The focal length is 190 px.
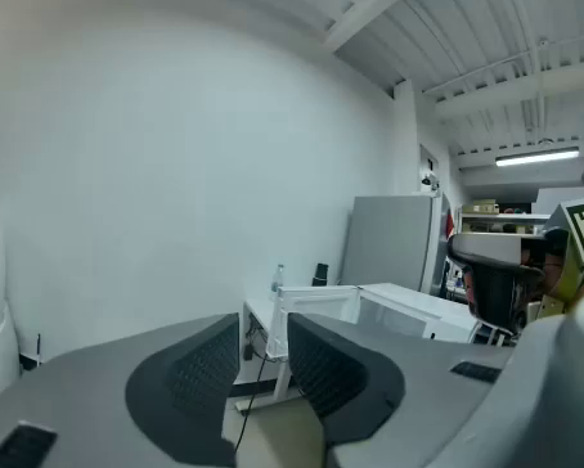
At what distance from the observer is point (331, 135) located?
1317 mm

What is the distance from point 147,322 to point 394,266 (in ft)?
4.535

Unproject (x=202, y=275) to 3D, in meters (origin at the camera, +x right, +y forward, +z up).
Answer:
(-0.471, 0.967, -0.231)

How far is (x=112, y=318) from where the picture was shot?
74.3 cm

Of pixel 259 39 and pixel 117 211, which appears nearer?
pixel 117 211

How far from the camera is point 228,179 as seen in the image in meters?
0.985

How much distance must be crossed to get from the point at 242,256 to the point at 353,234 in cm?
72.4

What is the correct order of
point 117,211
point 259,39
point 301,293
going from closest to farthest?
1. point 301,293
2. point 117,211
3. point 259,39

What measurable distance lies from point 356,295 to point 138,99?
141.4 centimetres

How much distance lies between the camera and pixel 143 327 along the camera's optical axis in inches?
32.49

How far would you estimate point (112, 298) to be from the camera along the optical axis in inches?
29.12

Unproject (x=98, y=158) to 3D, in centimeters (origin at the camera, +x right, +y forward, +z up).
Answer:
(-93.6, 63.4, 35.2)

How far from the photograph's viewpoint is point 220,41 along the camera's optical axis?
843mm

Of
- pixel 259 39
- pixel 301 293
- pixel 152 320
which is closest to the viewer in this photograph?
pixel 301 293

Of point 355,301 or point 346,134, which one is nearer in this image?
point 355,301

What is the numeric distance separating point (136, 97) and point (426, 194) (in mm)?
1647

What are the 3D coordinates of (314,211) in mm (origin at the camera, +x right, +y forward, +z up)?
(150, 1286, 148)

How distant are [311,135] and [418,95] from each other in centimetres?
149.5

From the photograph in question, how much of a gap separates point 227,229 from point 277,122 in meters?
0.729

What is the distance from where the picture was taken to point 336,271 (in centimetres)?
143.4

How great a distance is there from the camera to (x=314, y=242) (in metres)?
1.306

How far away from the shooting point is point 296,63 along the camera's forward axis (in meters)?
1.126

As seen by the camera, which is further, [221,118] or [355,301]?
[221,118]
